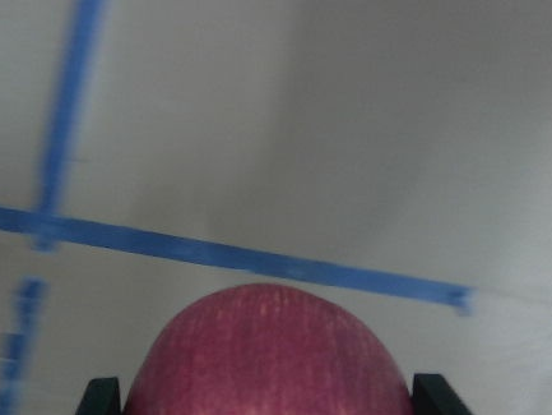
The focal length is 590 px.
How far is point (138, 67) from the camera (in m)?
0.219
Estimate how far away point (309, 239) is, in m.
0.247
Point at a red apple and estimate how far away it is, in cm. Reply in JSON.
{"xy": [267, 388], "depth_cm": 12.3}
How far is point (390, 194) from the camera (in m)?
0.247
